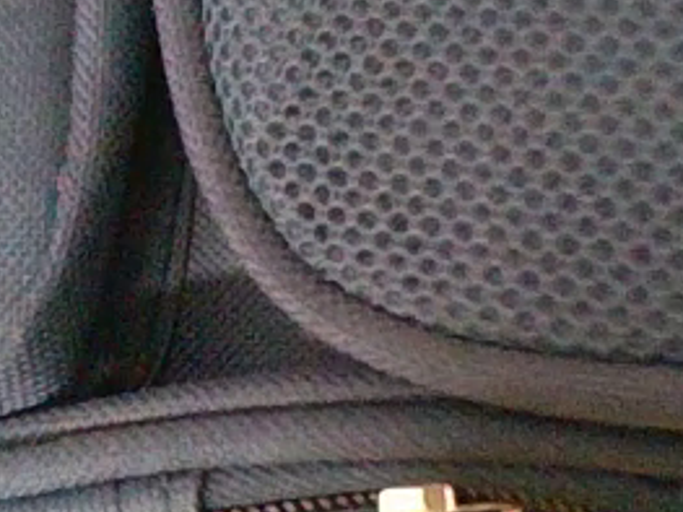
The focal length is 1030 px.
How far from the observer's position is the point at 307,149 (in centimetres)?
8.9

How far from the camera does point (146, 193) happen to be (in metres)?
0.115

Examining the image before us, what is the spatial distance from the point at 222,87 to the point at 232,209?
0.012m

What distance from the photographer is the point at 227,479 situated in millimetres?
100

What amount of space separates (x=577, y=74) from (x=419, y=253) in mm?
20

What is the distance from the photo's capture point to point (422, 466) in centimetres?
9.3

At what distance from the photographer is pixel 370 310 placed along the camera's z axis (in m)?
0.088

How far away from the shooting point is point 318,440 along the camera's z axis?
0.095 m

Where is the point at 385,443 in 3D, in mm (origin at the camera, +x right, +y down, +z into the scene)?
(4, 17, 93)

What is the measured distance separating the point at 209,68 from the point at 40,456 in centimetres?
4.3

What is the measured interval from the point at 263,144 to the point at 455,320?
23 mm

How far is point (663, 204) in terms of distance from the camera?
0.259 ft

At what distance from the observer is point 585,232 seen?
3.19 inches

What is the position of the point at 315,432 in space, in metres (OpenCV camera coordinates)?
(-0.002, 0.016, 0.095)

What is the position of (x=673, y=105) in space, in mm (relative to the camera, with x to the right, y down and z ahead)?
(26, -12, 79)

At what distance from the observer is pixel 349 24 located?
8.9 cm

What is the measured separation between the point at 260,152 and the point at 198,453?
30 mm
